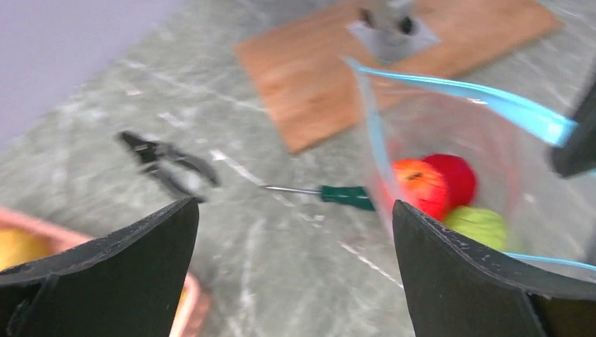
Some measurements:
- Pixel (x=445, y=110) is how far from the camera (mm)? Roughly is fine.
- 470 millimeters
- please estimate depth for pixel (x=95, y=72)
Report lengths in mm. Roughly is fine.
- 588 millimeters
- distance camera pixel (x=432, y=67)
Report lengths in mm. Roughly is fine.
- 491 millimeters
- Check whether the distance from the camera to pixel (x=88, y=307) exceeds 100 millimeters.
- No
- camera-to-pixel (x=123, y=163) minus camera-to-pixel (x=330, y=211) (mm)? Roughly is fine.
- 71 millimeters
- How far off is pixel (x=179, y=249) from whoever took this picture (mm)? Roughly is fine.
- 130 millimeters
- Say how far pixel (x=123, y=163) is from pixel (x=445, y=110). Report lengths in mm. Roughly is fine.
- 446 millimeters
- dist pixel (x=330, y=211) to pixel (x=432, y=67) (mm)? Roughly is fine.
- 252 millimeters
